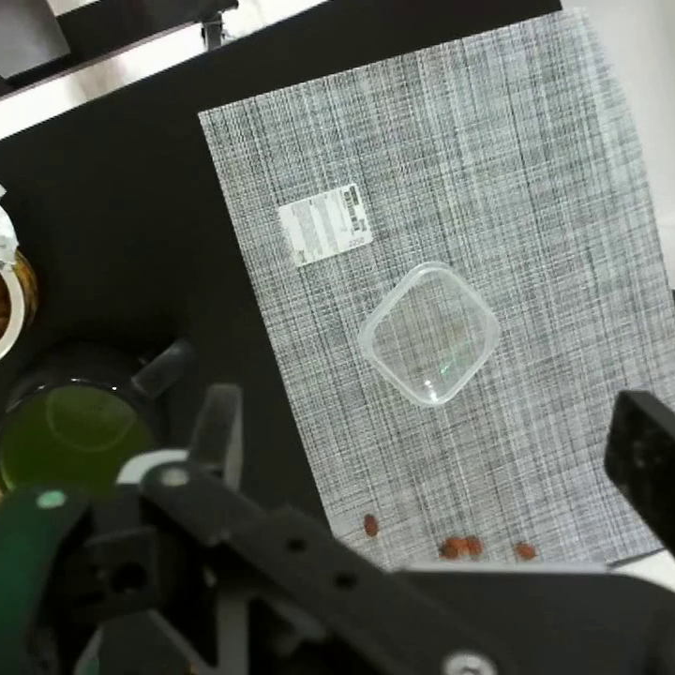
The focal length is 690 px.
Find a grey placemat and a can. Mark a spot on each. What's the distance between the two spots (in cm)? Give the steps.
Grey placemat: pixel (473, 129), depth ≈ 51.9 cm
Can: pixel (20, 279), depth ≈ 41.6 cm
Offset in the image plane ≈ 32.5 cm
Depth offset = 51.9 − 41.6 = 10.3 cm
Total distance = √(offset in the image plane² + depth offset²) = √(32.5² + 10.3²) = 34.1 cm
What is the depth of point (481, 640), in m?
0.073
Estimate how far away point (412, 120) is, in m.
0.507
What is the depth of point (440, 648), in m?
0.072
